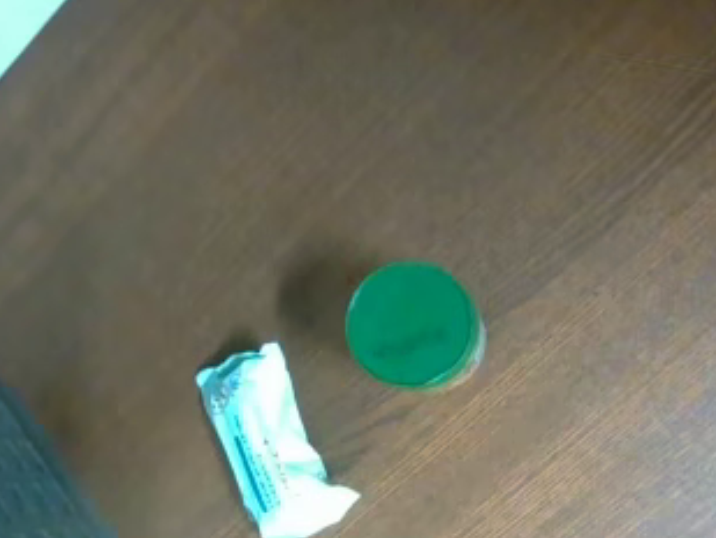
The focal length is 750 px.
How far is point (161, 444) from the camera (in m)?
0.524
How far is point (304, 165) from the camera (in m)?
0.513
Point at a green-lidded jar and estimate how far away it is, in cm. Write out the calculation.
Pixel: (413, 325)
Endpoints: (346, 325), (483, 325)
Size in pixels = 483 - 346 = 137 px
True size ≈ 7.0 cm
Distance = focal length × true size / size in pixels = 750 × 7.0 / 137 = 38.3 cm
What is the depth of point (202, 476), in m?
0.510
